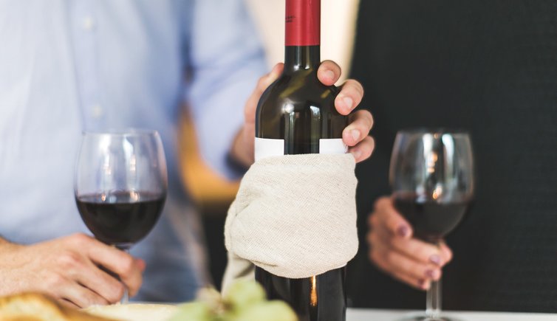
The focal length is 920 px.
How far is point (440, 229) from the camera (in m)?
0.931
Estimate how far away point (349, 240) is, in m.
0.742
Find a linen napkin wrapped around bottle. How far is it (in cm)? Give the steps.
Position in the image: (292, 217)
Edge pixels: (223, 280), (354, 165)
Apparent size = √((354 - 223)² + (280 - 165)²) = 174 px
Actual size ≈ 13.8 cm
Distance from the camera = focal length × actual size / apparent size = 920 × 13.8 / 174 = 73.0 cm
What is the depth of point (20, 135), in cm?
112.2
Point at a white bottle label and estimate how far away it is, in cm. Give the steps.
Position in the image: (279, 147)
Edge pixels: (255, 148), (346, 146)
Apparent size = √((346 - 255)² + (148 - 146)²) = 91 px
Actual size ≈ 7.5 cm
Distance from the camera = focal length × actual size / apparent size = 920 × 7.5 / 91 = 75.8 cm
